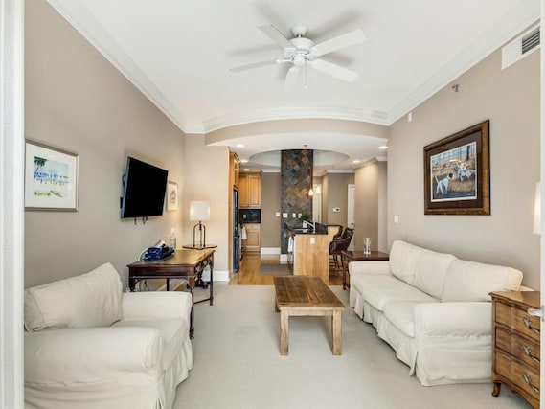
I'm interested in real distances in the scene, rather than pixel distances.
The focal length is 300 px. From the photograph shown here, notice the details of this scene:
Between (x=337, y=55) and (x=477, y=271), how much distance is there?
7.75ft

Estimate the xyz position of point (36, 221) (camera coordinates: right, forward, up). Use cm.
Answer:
(-155, 196, -11)

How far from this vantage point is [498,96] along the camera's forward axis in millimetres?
2613

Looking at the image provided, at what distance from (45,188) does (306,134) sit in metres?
3.60

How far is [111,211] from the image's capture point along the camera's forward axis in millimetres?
2880

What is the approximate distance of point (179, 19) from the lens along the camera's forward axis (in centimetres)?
246

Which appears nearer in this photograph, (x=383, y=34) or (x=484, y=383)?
(x=484, y=383)

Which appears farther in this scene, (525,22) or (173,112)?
(173,112)

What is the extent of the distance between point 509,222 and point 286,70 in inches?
102

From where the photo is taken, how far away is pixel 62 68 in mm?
2167

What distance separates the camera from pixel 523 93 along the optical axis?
236 centimetres

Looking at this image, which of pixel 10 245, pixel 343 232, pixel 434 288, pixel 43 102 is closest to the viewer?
pixel 10 245

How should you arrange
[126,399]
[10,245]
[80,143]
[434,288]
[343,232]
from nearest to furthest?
[10,245] → [126,399] → [80,143] → [434,288] → [343,232]

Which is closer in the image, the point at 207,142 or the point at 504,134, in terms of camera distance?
the point at 504,134

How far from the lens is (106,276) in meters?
2.17

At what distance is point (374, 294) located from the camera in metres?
3.08

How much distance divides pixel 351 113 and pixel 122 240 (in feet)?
12.2

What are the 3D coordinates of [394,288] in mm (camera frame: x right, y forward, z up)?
(1296, 3192, -897)

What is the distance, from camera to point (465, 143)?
2.98 m

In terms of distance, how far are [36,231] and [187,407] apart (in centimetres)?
152

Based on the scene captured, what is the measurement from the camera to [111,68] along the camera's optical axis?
2.83 meters

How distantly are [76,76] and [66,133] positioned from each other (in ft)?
1.56

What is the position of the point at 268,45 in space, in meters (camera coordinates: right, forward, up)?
(-0.04, 2.87, 1.53)
